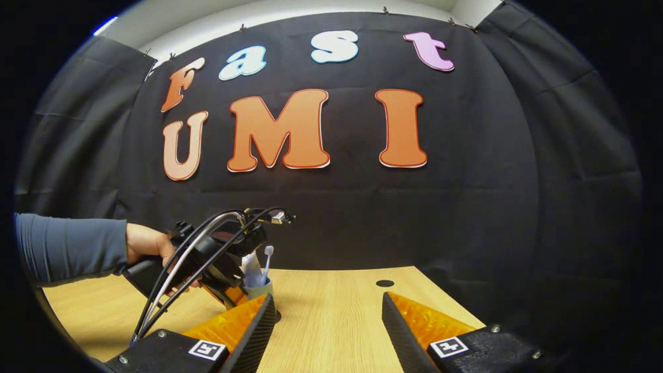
**Question:** In terms of distance to the camera, which is greater: the spot at column 429, row 90 or the spot at column 186, row 71?
**Answer:** spot at column 186, row 71

**Question:** i need the depth for the spot at column 437, row 298
Measure in millimeters. Leave out the unit.
**Answer:** 409

**Question:** Is the spot at column 400, row 281 less than 400 mm out from the lens? Answer yes or no.
**Answer:** No

